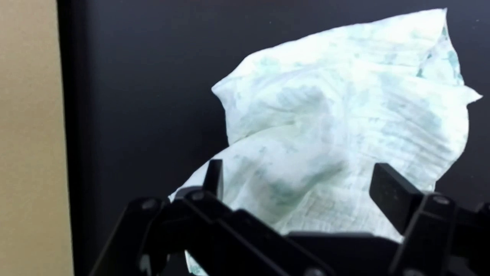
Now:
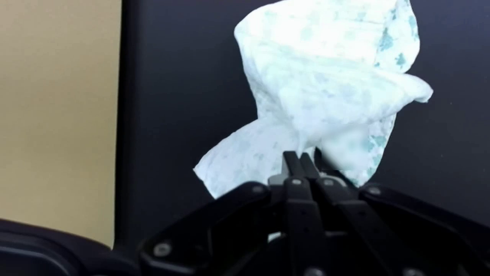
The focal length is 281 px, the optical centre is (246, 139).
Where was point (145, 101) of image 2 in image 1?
[109, 185]
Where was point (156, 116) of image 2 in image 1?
[125, 201]
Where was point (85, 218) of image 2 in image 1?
out of view
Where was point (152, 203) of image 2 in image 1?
out of view
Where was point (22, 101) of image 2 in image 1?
out of view
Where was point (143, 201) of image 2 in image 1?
out of view
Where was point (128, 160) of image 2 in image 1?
[93, 258]
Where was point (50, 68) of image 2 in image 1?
out of view
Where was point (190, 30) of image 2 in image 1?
[162, 91]
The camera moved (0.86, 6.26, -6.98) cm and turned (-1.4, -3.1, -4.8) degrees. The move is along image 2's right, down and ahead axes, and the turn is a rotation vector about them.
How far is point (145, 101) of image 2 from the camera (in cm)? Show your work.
In image 1: (109, 185)
Lens distortion: small
Corrected for the turn = (109, 185) rotated by (1.4, 3.1, 4.8) degrees = (125, 166)
Shift in y = 166 - 101 = 65 px
Pixels from centre = 166 - 139 = 27 px
Depth = (focal length * move down - pixels from centre * move ahead) / shift = (281 * 6.26 - 27 * (-6.98)) / 65 = (1759.06 - (-188.46)) / 65 = 1947.52 / 65 = 30.0 cm
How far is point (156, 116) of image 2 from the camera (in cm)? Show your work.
In image 1: (125, 201)
Lens distortion: small
Corrected for the turn = (125, 201) rotated by (1.4, 3.1, 4.8) degrees = (139, 183)
Shift in y = 183 - 116 = 67 px
Pixels from centre = 183 - 139 = 44 px
Depth = (focal length * move down - pixels from centre * move ahead) / shift = (281 * 6.26 - 44 * (-6.98)) / 67 = (1759.06 - (-307.12)) / 67 = 2066.18 / 67 = 30.8 cm
